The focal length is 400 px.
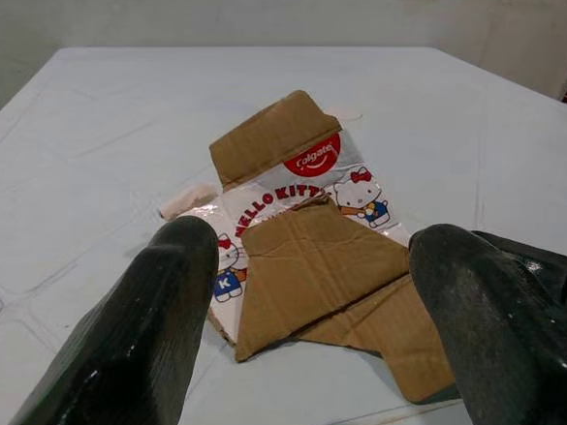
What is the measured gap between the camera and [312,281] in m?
0.211

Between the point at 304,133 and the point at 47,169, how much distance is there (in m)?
0.242

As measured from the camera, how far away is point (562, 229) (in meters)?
0.297

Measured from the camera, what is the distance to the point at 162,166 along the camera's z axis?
353mm

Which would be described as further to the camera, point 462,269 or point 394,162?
point 394,162

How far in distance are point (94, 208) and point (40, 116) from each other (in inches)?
8.88

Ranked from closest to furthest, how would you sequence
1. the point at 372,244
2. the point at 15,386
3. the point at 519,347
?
the point at 519,347, the point at 15,386, the point at 372,244

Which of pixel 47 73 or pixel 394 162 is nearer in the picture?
pixel 394 162

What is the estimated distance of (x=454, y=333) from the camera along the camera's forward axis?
0.082m

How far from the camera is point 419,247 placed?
0.324 feet

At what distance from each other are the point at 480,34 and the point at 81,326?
1.078 m

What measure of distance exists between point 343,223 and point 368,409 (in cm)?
9.6

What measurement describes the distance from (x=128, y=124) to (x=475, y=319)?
0.431 meters

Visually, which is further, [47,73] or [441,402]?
[47,73]

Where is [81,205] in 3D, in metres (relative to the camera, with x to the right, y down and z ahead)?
(-0.151, -0.005, 0.294)

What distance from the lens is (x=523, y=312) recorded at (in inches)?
2.49

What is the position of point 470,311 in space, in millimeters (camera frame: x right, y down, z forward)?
(36, 19, 75)

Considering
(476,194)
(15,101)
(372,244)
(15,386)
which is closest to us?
(15,386)

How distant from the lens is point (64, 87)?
530mm

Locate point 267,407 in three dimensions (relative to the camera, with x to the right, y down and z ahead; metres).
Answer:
(-0.007, 0.084, 0.171)

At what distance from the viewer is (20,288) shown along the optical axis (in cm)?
22.2

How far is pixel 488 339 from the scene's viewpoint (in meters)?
0.069

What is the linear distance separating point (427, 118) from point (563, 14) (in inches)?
29.76
